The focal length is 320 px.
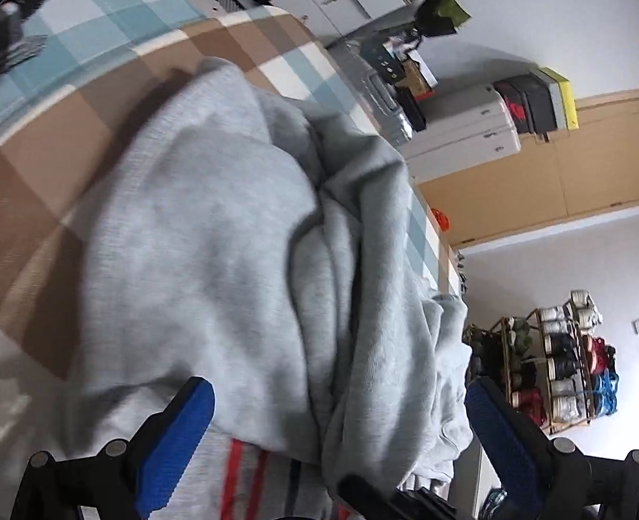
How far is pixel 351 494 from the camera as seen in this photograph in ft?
0.414

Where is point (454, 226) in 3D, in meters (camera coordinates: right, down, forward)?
(0.911, -0.240, 2.019)

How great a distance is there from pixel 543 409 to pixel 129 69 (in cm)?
162.1

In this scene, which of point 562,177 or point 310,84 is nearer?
point 310,84

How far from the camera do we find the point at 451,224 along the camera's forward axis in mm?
2010

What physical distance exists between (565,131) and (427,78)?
35.85 inches

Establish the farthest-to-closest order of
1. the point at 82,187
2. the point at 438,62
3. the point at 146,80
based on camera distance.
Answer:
the point at 438,62 > the point at 146,80 > the point at 82,187

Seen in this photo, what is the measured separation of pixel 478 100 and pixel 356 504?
139.1 cm

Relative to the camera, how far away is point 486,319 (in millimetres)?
1748

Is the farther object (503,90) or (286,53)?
(503,90)

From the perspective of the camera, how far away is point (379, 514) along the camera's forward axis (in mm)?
116

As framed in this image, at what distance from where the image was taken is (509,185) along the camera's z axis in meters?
1.669

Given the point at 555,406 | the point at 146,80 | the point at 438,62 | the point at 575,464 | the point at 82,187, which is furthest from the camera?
the point at 438,62

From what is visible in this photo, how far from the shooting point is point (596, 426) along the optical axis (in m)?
0.928

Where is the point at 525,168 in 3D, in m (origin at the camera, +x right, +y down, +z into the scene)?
(1.199, -0.580, 1.546)

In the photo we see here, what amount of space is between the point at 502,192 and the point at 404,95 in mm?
1145

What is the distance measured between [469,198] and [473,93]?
0.806 metres

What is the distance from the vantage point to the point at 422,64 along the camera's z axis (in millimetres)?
1120

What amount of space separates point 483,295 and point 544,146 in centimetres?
103.8

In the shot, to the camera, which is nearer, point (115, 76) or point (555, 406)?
point (115, 76)

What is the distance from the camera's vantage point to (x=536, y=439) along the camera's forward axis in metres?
0.057

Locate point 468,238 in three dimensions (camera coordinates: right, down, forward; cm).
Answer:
(103.5, -16.8, 206.0)

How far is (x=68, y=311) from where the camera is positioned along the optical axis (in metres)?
0.084
